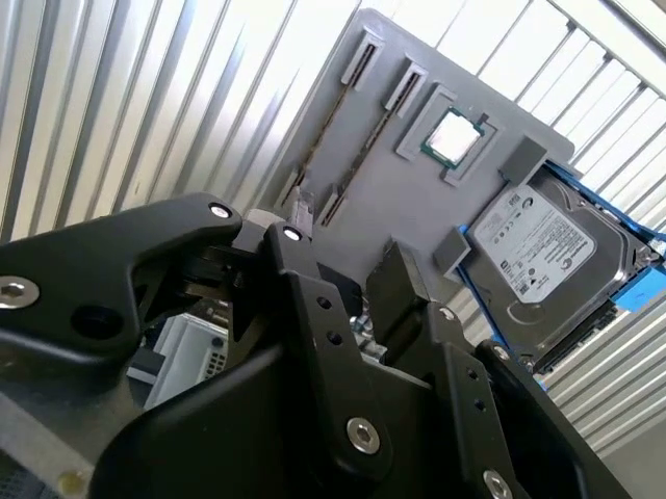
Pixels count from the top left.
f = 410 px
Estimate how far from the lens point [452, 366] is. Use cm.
9 cm, roughly.

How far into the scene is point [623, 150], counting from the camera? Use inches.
I'd estimate 13 in.

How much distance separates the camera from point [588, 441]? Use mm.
Somewhere near 543 mm.

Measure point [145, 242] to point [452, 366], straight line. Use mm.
Roughly 70 mm in a straight line.

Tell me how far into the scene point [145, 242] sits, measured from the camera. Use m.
It's 0.08 m away.

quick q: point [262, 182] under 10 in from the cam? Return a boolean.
False

